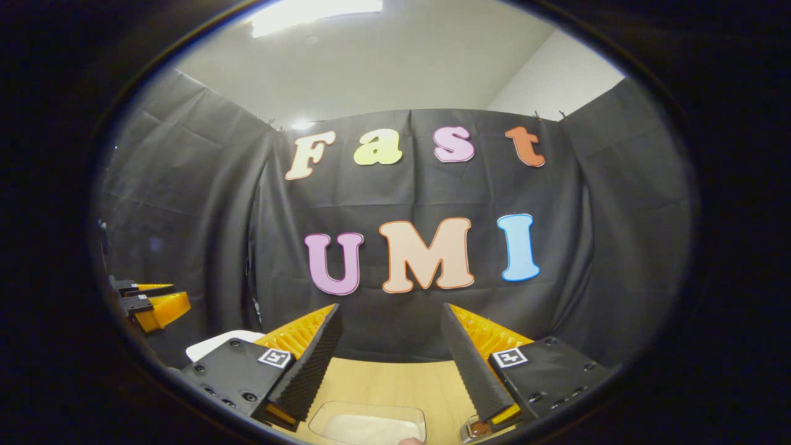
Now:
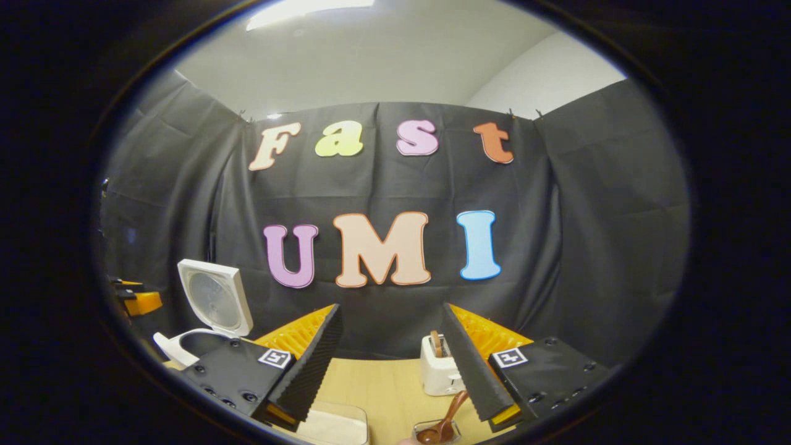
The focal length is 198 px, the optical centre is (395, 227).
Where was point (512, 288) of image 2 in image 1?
[550, 288]
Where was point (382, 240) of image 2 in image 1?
[427, 246]
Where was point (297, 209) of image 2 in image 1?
[340, 218]
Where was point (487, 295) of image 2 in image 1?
[527, 295]
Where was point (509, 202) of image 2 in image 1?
[545, 204]
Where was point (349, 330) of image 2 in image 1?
[393, 335]
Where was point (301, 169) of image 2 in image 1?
[341, 177]
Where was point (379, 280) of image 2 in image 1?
[425, 285]
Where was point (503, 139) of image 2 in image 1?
[533, 143]
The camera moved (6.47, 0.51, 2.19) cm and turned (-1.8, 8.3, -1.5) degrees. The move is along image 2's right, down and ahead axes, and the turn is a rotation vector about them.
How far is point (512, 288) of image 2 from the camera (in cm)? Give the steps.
In image 1: (550, 288)
Lens distortion: too large to triangulate
Estimated depth ≈ 67.6 cm
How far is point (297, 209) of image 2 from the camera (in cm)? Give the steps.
In image 1: (340, 218)
Lens distortion: too large to triangulate
Estimated depth ≈ 76.9 cm
